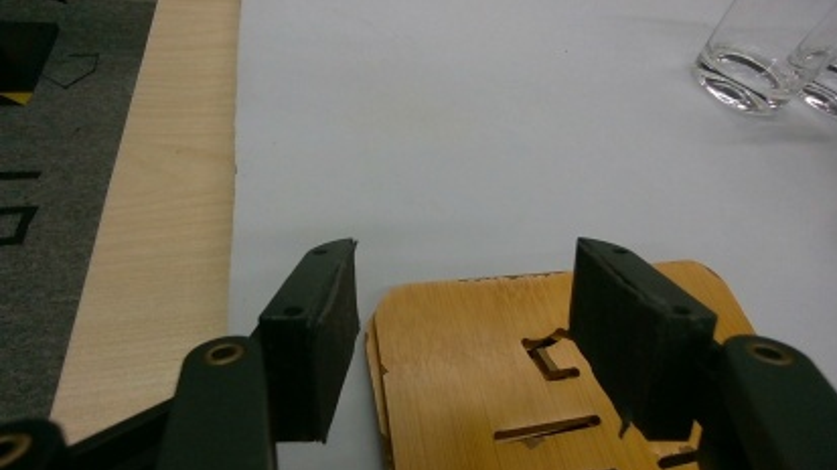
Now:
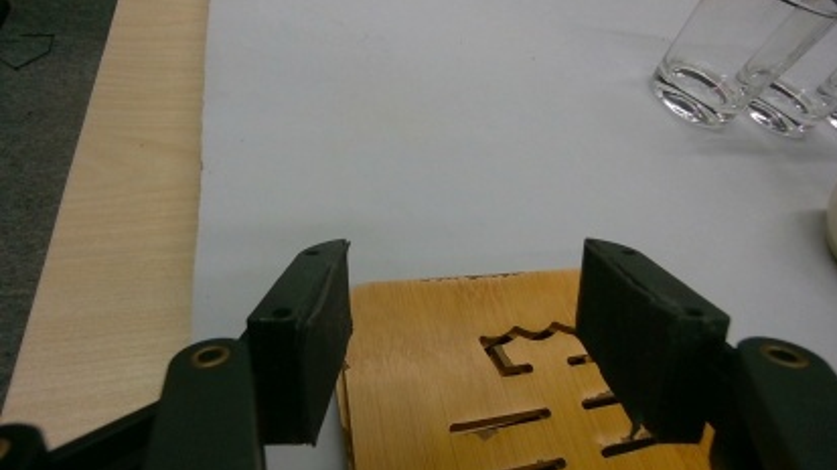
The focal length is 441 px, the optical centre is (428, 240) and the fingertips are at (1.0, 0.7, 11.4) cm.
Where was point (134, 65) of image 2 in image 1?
[170, 75]
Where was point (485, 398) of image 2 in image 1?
[530, 404]
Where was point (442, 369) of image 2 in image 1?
[484, 374]
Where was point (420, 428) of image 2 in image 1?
[462, 435]
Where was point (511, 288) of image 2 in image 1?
[553, 288]
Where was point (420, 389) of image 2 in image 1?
[461, 395]
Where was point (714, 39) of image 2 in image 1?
[762, 22]
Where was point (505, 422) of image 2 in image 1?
[551, 430]
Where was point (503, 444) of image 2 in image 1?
[551, 453]
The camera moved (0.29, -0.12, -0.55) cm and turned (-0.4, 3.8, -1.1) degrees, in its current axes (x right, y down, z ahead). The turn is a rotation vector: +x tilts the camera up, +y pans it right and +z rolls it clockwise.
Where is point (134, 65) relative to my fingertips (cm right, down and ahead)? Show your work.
Same point in image 1: (170, 75)
Lens distortion: small
With the camera's turn undone = (170, 75) rotated by (0.4, -3.8, 1.1) degrees = (132, 59)
Shift in y = 59 - 65 = -6 px, too small to triangulate
Depth by eye ≈ 23.9 cm
Right of the camera ≈ -16.1 cm
Down from the camera ≈ -9.6 cm
From the fingertips = (right, down, depth) - fingertips = (-16.1, -9.6, 23.9) - (1.0, 0.7, 11.4) = (-17.1, -10.3, 12.5) cm
Would closing now pinch that exact spot? no
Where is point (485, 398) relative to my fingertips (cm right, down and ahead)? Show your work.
Same point in image 1: (530, 404)
Lens distortion: small, but there's too little parallax to triangulate reliably
Depth by eye ≈ 14.3 cm
Right of the camera = (x - centre x) × depth / focal length = (485 - 428) × 14.3 / 441 = 1.8 cm
Down from the camera = (y - centre y) × depth / focal length = (398 - 240) × 14.3 / 441 = 5.1 cm
From the fingertips = (right, down, depth) - fingertips = (1.8, 5.1, 14.3) - (1.0, 0.7, 11.4) = (0.8, 4.4, 2.9) cm
Would closing now pinch that exact spot? no
